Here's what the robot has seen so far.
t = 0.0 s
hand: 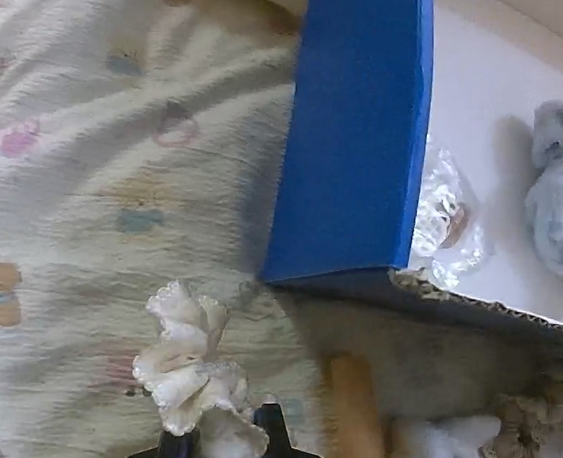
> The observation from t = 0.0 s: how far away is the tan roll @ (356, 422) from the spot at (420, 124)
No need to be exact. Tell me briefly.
Looks like 12 cm.
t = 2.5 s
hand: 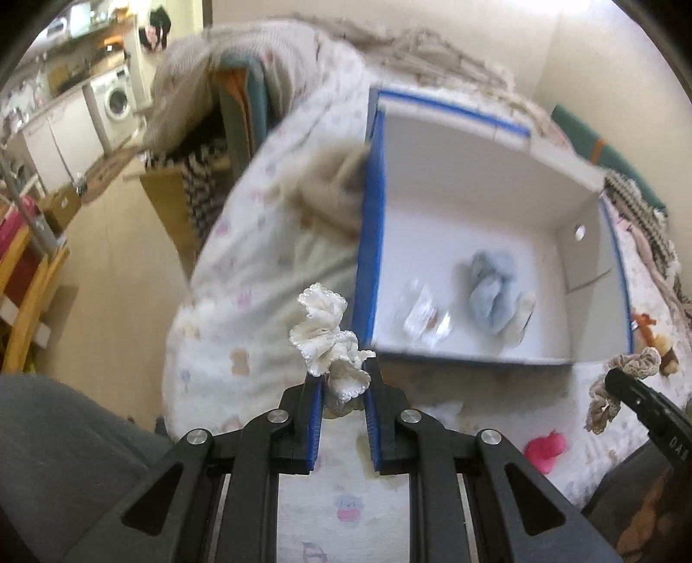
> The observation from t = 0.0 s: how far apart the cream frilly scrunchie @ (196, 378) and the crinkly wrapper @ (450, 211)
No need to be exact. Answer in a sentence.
They're about 15 cm apart.
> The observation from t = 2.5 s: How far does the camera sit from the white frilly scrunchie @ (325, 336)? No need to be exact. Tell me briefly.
Estimated at 11 cm.
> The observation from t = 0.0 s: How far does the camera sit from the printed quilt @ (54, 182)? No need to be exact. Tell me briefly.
About 17 cm.
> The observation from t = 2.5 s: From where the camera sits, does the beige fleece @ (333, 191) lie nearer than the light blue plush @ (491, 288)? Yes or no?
no
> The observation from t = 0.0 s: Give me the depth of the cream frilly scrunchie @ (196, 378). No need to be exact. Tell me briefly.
Close to 10 cm.
